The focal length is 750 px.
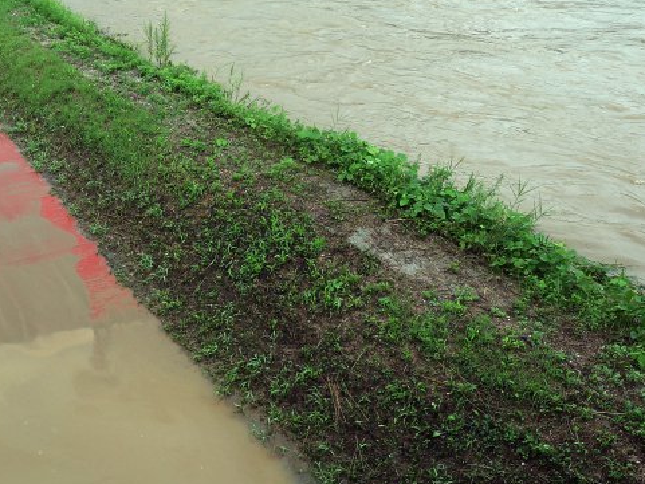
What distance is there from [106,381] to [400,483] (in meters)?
2.55

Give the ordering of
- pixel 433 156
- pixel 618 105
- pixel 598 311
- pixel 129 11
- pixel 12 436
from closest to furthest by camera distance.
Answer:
pixel 12 436 → pixel 598 311 → pixel 433 156 → pixel 618 105 → pixel 129 11

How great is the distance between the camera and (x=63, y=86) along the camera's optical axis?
10.4m

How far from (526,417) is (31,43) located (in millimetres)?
9997

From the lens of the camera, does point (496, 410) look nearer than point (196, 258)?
Yes

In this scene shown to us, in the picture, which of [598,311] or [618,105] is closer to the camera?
[598,311]

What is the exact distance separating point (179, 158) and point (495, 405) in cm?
465

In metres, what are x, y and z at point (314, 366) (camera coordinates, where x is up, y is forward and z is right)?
(-1.04, 6.36, -0.11)

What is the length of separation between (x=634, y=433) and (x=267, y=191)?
4.08 meters

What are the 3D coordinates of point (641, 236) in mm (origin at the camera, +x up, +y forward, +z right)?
(62, 9458, 3496)

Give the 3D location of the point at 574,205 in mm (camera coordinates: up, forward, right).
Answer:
(443, 9963, 2946)

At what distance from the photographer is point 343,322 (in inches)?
258

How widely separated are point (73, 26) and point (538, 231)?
8712mm

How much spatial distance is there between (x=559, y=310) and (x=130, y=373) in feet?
11.9

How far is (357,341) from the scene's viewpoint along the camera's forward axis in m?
6.37

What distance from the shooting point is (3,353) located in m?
6.36

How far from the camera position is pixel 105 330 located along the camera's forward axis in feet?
22.4

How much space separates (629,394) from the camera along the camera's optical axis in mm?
5775

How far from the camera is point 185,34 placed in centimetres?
1457

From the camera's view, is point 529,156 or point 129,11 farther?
point 129,11

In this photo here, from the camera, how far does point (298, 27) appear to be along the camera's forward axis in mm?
15386

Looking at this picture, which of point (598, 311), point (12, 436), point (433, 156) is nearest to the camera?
point (12, 436)

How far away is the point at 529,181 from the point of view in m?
10.3
